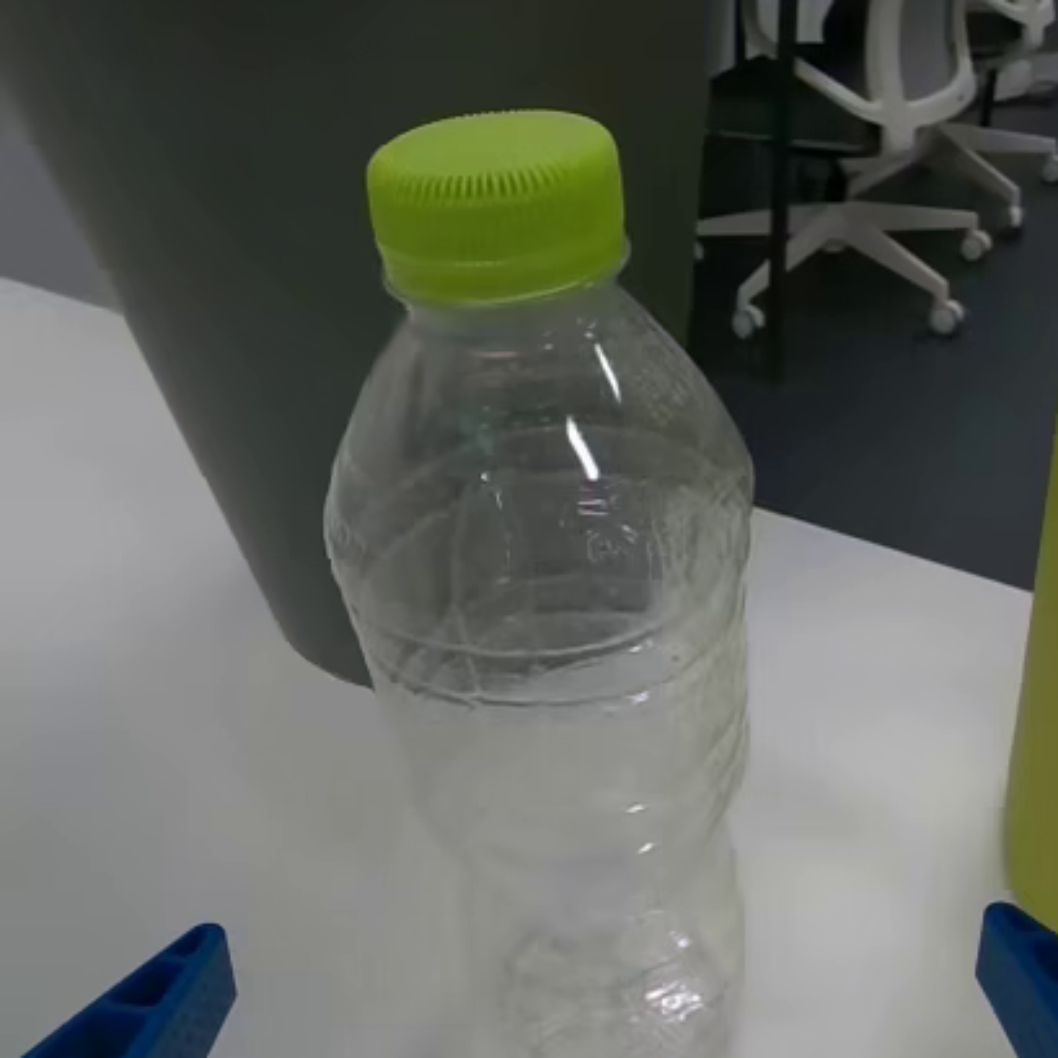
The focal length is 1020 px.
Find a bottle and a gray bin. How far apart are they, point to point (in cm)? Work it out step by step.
Bottle: at (541, 547), depth ≈ 13.4 cm
Gray bin: at (218, 104), depth ≈ 20.8 cm
Gap in the image plane ≈ 12.3 cm
Depth gap = 20.8 - 13.4 = 7.4 cm
Straight-line distance = √(gap in the image plane² + depth gap²) = √(12.3² + 7.4²) = 14.4 cm
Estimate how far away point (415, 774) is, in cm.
17.4
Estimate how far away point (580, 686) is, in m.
0.14
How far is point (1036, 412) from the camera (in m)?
1.85
